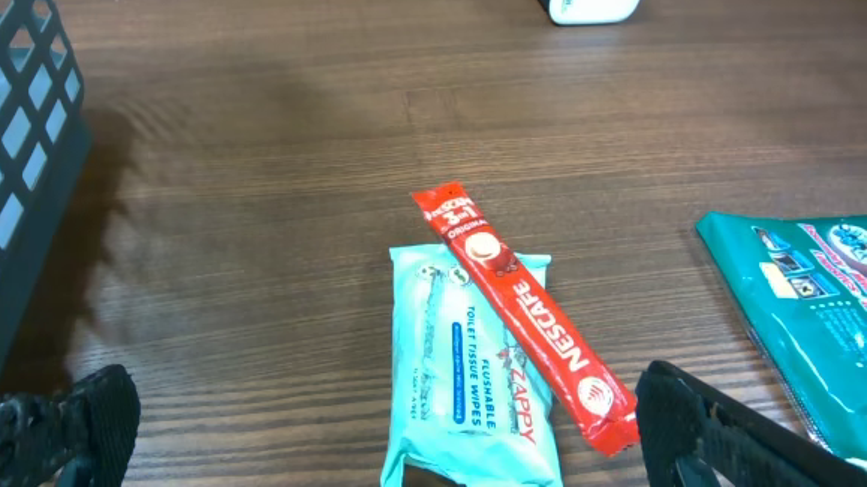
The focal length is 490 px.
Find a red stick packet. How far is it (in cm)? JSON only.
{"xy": [595, 396], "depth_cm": 19.9}
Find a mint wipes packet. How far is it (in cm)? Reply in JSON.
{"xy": [472, 433], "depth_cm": 18.8}
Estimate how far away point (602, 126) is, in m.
0.363
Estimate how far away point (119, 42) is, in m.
0.411
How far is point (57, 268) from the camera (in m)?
0.268
